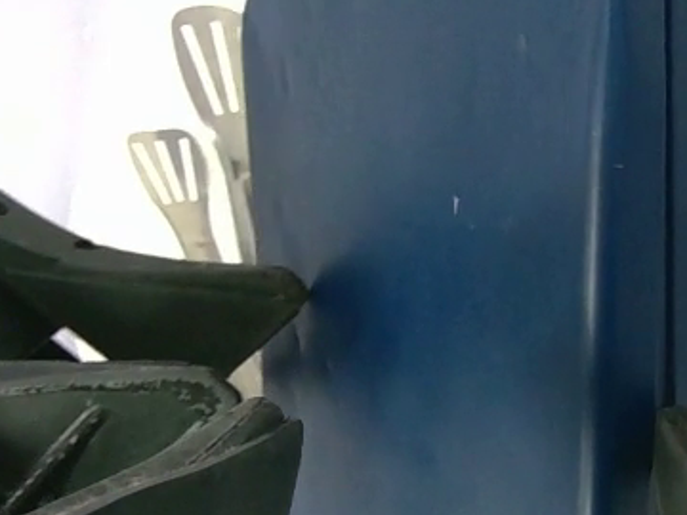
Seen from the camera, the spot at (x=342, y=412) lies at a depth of 24.1 centimetres.
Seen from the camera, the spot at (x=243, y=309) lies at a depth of 26.7 centimetres.
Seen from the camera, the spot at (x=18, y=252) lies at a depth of 28.4 centimetres.
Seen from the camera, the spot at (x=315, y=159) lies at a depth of 24.4 centimetres.
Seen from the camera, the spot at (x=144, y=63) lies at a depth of 63.2 centimetres.
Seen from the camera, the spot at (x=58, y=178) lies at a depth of 94.8 centimetres.
